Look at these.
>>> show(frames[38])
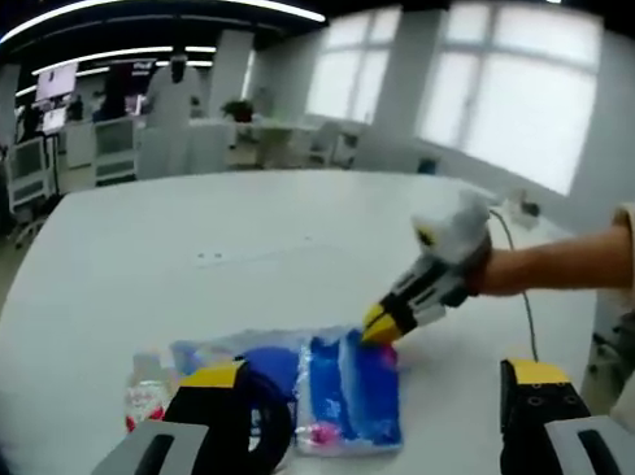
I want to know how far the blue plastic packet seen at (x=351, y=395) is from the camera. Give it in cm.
about 23.8 centimeters
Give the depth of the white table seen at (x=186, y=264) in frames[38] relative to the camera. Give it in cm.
about 45.3 centimeters
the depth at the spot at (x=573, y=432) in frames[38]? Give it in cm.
about 3.2 centimeters
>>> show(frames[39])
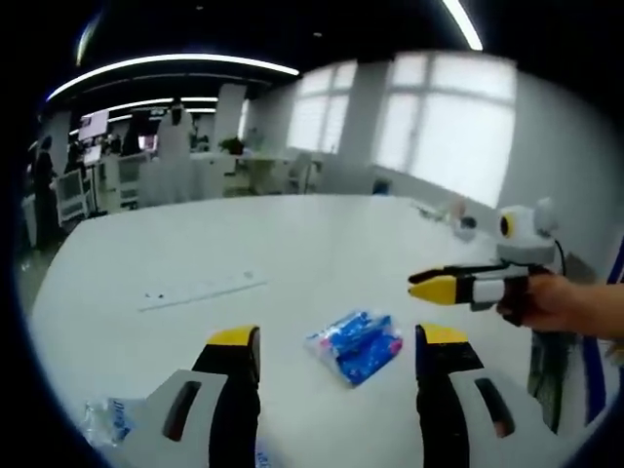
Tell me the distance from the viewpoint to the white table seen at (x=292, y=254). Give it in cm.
about 52.8 centimeters
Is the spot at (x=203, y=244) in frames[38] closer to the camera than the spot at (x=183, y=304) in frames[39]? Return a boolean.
false
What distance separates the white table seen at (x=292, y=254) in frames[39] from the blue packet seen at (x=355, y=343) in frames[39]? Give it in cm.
about 30.9 centimeters
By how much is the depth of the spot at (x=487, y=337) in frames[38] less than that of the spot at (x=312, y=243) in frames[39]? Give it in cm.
24.1 centimeters
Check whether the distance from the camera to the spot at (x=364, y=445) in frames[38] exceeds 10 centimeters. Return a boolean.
true
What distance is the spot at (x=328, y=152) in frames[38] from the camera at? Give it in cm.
about 307.5 centimeters
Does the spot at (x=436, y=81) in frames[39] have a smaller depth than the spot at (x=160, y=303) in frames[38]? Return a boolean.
false
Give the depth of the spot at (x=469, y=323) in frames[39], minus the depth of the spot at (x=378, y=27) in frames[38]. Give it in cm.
-243.1 centimeters
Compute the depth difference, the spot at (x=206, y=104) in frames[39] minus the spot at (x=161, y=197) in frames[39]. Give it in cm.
about 195.6 centimeters
